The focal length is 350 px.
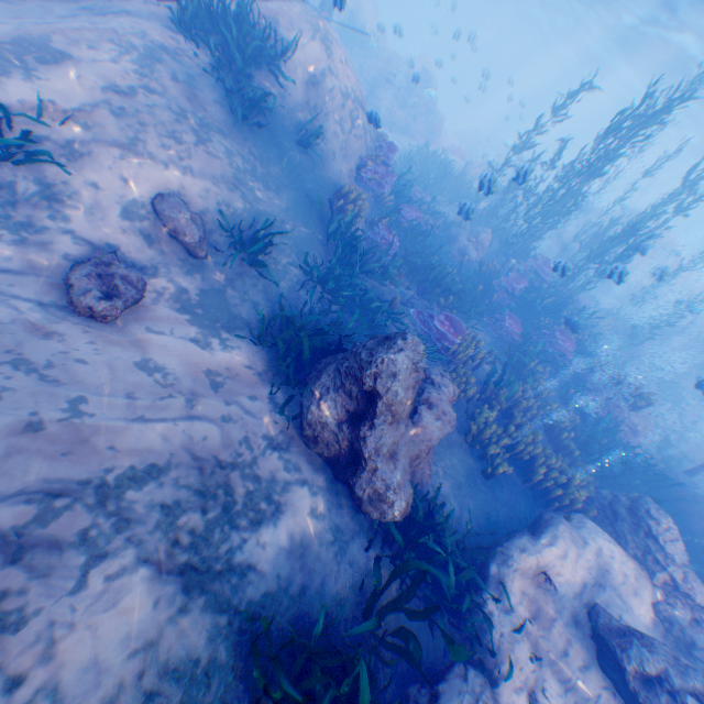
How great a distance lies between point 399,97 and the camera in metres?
24.8

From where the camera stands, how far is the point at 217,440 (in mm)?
4629

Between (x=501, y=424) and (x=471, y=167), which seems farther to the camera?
(x=471, y=167)

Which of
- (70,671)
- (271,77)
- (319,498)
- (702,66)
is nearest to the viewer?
(70,671)

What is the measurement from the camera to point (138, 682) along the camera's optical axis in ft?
8.45

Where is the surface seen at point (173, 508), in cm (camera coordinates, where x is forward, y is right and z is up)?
(360, -183, -160)

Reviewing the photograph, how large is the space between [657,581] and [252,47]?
48.6 ft

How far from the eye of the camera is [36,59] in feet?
19.7

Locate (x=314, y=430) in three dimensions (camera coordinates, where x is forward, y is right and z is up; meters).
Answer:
(5.43, -0.58, -1.21)

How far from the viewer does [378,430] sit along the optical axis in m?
5.07

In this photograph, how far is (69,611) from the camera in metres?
2.54

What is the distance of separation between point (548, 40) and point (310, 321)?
62.7 m

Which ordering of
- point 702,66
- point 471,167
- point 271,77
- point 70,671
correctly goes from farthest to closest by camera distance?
1. point 702,66
2. point 471,167
3. point 271,77
4. point 70,671

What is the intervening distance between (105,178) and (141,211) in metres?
0.72

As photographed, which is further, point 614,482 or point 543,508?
point 614,482

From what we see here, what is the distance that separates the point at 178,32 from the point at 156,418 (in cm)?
931

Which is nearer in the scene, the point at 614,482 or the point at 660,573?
the point at 660,573

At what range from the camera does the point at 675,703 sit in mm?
4926

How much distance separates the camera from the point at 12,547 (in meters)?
2.57

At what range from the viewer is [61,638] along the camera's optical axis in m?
2.42

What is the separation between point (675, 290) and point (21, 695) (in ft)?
116

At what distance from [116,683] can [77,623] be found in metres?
0.50

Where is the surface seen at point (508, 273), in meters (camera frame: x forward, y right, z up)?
(13.37, 5.95, 2.99)
